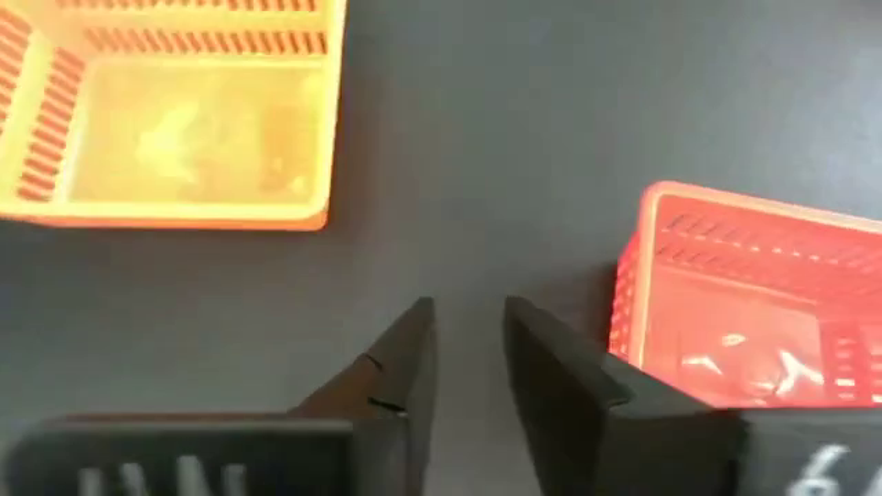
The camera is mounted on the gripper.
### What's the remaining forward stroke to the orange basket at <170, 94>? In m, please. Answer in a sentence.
The along-axis distance from the fingertips to the orange basket at <170, 94> works out to 0.136 m.

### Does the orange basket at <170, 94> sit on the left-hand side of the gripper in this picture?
yes

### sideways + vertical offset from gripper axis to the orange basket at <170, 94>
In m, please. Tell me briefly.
Shift 0.144 m left and 0.050 m up.

